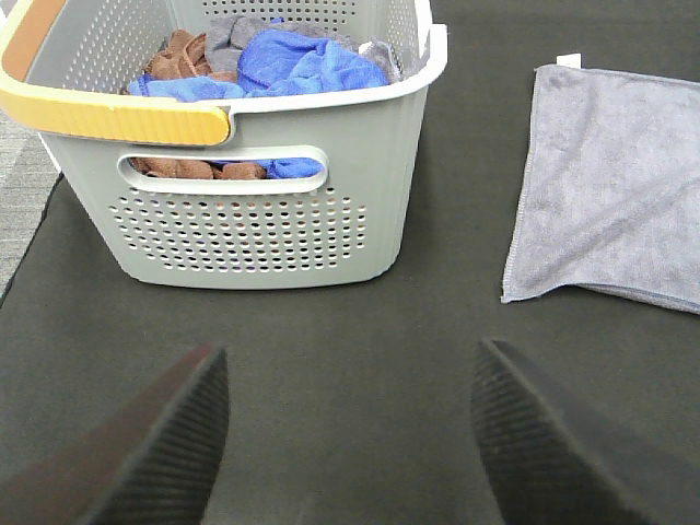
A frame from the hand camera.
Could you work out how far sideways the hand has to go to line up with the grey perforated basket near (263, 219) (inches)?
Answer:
2 inches to the left to line up with the grey perforated basket near (263, 219).
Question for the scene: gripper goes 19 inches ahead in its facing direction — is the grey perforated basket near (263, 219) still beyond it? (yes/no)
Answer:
No.
